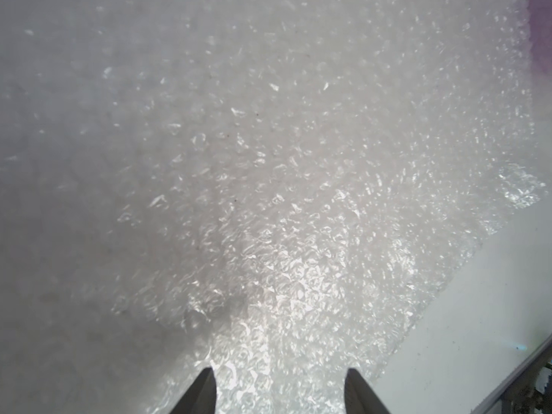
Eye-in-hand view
Operator: What side-to-side motion aligns the claw with the bubble wrap seen at column 189, row 180? Answer in a sentence.
Robot: With respect to the gripper tips, the lateral displacement of the bubble wrap seen at column 189, row 180 is 28 millimetres left.
Operator: Hand frame: the bubble wrap seen at column 189, row 180's up/down offset from the tool axis? Answer in a sentence.
Robot: In the gripper frame, the vertical correction needed to align with the bubble wrap seen at column 189, row 180 is 56 millimetres up.
Operator: I need the approach-axis distance from the fingertips to the bubble wrap seen at column 189, row 180. Answer in a sentence.
Robot: The along-axis distance from the fingertips to the bubble wrap seen at column 189, row 180 works out to 39 millimetres.
